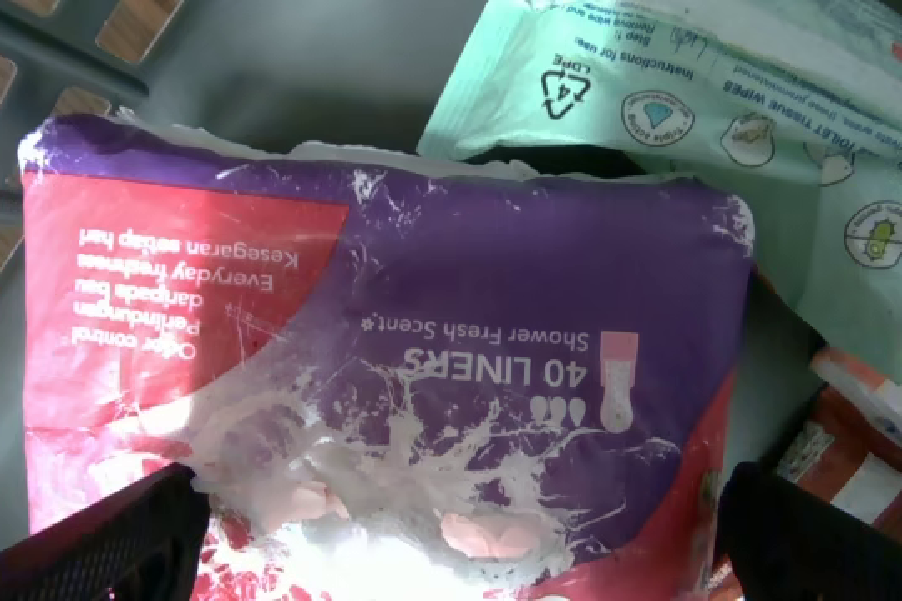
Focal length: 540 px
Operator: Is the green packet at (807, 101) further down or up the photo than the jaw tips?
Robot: The green packet at (807, 101) is further up in the photo.
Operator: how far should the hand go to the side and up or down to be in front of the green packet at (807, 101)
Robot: I'd say 60 millimetres to the right and 63 millimetres up.
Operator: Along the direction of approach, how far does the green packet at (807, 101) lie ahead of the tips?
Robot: 27 millimetres ahead.
